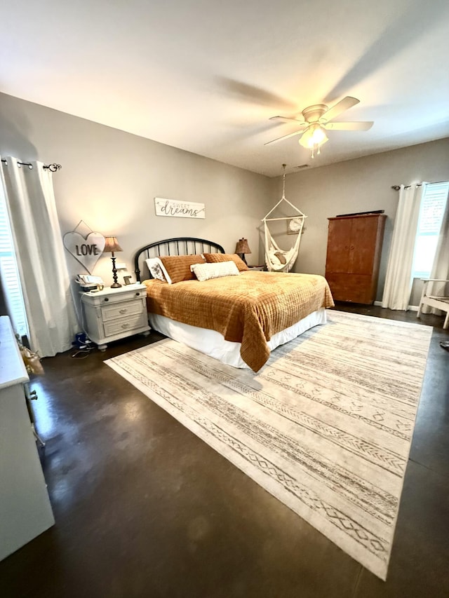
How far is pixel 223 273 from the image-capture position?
11.7 feet

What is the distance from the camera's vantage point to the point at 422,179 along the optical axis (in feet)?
12.3

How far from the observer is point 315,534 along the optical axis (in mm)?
1009

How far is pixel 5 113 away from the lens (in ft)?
7.49

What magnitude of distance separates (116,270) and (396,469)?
3.15 m

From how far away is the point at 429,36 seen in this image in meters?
1.71

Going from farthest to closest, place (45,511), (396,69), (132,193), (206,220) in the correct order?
(206,220) → (132,193) → (396,69) → (45,511)

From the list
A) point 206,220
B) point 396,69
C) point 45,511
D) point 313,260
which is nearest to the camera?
point 45,511

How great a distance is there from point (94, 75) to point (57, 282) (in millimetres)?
1926

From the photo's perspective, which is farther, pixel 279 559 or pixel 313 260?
pixel 313 260

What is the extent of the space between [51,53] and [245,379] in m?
2.91

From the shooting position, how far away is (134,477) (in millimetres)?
1277

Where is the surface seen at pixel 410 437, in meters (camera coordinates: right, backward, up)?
(1.13, -1.48, -0.85)

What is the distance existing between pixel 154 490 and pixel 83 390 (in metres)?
1.19

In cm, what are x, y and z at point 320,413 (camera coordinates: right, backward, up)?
(67, -169, -80)

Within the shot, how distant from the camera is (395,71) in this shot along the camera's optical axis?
6.72 ft

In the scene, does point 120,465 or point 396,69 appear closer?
point 120,465

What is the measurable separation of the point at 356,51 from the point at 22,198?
3.09m

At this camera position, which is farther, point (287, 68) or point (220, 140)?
point (220, 140)

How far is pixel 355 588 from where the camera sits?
84 cm

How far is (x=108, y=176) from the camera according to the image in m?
3.00

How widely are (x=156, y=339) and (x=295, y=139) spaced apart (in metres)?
3.29

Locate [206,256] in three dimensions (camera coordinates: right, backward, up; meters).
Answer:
(-0.28, -3.83, 0.66)
